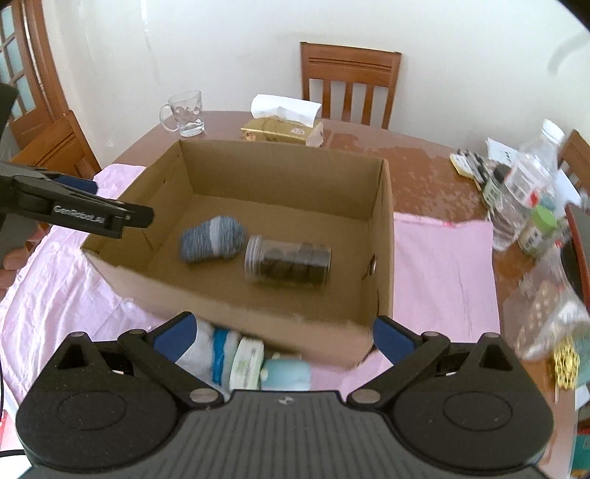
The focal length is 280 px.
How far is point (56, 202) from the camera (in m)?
0.130
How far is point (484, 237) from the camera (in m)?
0.332
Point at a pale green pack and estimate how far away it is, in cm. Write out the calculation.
Location: (247, 363)
Edge pixels: (232, 363), (261, 367)
Apparent size = √((261 - 232)² + (367 - 363)²) = 29 px
Real size ≈ 2.2 cm
Depth = focal length · real size / apparent size = 280 · 2.2 / 29 = 21.2 cm
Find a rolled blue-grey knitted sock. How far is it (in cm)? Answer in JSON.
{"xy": [212, 240], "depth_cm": 31.3}
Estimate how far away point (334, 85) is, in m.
0.919
